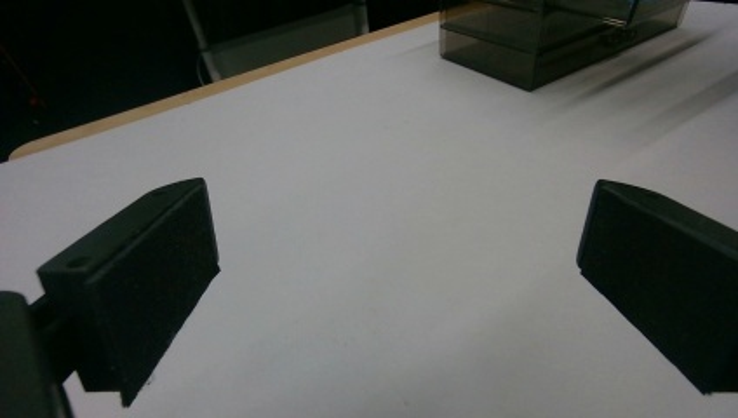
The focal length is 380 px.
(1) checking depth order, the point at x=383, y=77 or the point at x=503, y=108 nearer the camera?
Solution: The point at x=503, y=108
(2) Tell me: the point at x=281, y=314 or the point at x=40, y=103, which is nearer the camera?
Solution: The point at x=281, y=314
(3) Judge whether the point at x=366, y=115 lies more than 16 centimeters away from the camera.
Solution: Yes
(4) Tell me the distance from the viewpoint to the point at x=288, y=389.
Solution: Approx. 16.8 centimeters
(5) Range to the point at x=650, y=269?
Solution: Approx. 7.5 centimeters
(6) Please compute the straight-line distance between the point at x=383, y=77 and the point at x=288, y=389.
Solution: Approx. 34.1 centimeters
